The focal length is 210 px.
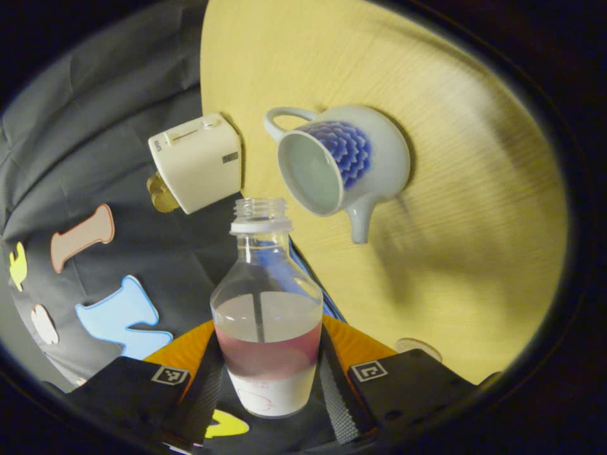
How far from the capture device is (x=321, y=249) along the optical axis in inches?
12.79

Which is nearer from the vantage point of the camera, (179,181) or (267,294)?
(267,294)

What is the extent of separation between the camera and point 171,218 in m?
0.452

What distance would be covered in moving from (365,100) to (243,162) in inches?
13.28

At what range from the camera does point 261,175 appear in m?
0.366

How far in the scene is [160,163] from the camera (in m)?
0.257

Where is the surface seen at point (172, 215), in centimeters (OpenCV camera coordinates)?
(-34.4, -3.8, 45.5)

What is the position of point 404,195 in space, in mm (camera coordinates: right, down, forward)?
(85, -29, 150)

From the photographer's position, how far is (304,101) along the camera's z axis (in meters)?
0.167

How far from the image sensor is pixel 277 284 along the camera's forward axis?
90mm

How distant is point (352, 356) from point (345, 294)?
261 millimetres

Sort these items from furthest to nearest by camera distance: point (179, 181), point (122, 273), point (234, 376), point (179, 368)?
point (122, 273), point (179, 181), point (234, 376), point (179, 368)

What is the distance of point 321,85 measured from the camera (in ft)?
0.447

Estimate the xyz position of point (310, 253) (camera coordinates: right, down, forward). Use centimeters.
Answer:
(1.3, 5.3, 36.7)

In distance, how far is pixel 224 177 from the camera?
0.389m

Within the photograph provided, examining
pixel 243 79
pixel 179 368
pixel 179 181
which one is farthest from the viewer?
pixel 179 181

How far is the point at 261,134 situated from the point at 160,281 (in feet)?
1.476

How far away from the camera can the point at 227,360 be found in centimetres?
8.7

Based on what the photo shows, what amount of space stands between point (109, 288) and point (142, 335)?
0.175 metres

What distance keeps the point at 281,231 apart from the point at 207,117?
35.3cm

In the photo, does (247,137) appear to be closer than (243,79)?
No

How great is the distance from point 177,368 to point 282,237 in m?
0.091

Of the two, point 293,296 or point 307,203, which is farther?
point 307,203
